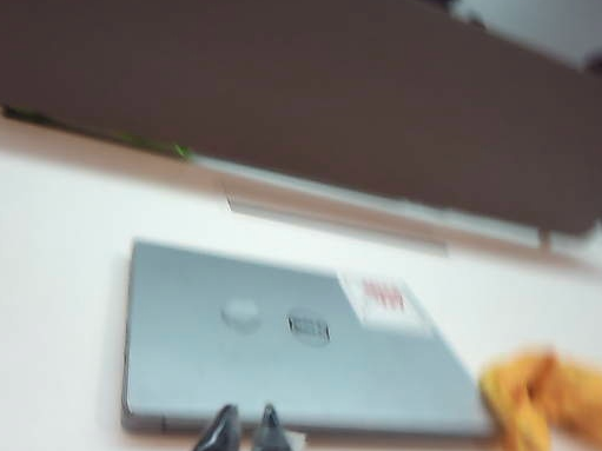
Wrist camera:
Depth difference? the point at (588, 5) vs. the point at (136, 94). 231.2 cm
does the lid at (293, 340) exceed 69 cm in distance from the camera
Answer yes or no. no
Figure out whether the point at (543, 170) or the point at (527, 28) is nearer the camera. the point at (543, 170)
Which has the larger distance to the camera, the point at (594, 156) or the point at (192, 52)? the point at (594, 156)
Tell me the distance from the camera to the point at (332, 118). 81.9 cm
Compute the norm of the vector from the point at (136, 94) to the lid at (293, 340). 44.8 cm
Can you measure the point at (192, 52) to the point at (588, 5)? 311.6 cm
